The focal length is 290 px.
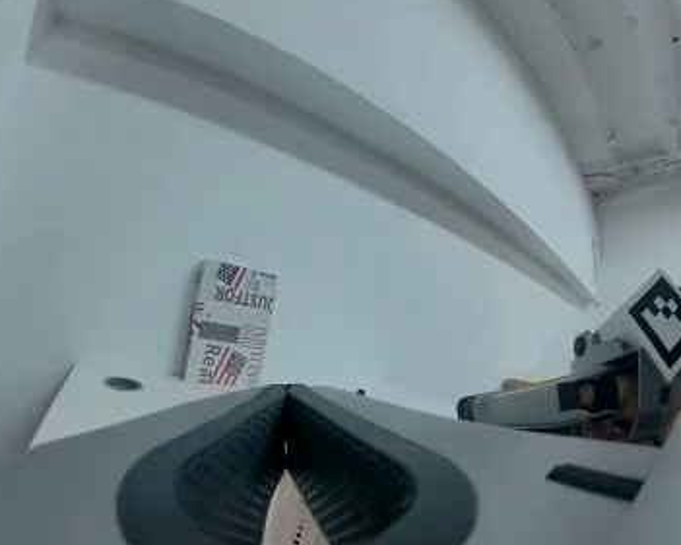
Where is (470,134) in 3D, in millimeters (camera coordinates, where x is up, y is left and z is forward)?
(519, -523, 1052)

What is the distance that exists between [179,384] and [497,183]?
4.354 feet

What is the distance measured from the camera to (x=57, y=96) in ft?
1.176

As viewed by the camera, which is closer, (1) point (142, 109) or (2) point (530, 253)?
(1) point (142, 109)

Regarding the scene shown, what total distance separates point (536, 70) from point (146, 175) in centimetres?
316.7

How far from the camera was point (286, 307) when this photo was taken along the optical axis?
0.704 meters

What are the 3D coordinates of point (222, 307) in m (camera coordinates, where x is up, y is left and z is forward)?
(-0.076, 0.240, 0.570)

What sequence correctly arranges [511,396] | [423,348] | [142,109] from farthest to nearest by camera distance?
[423,348]
[142,109]
[511,396]

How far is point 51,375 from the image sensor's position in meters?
0.377

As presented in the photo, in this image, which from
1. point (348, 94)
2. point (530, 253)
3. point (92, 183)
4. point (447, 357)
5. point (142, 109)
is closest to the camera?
point (92, 183)

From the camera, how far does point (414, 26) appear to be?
35.43 inches

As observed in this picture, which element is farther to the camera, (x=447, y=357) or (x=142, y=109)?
(x=447, y=357)

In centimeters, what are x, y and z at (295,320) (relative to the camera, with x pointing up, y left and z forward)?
(-12.2, 10.8, 72.0)

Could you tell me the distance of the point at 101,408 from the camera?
303mm

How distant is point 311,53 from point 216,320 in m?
0.652

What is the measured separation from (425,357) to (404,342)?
143 mm

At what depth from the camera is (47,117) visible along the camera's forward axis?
352 millimetres

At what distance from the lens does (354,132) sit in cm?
84.5

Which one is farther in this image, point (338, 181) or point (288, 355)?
point (338, 181)

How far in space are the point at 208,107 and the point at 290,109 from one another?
236mm

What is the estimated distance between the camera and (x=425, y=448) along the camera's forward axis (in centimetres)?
7.4

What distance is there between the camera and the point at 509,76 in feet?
5.281

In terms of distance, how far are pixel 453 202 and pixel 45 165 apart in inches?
53.39
